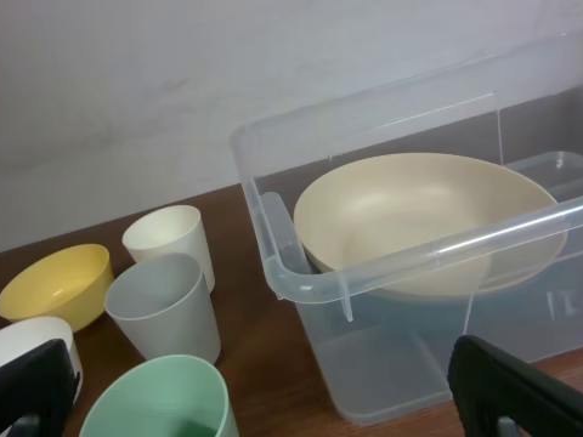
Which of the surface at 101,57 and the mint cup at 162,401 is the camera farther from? The surface at 101,57 is the more distant one.
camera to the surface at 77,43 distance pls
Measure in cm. 50.1 cm from the camera.
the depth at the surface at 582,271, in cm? 22.3 cm.
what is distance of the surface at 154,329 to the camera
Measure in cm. Depth: 27.1 cm.
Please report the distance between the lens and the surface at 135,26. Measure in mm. It's 504 mm away.
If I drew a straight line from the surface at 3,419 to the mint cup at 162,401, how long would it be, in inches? They're about 7.0 in apart.
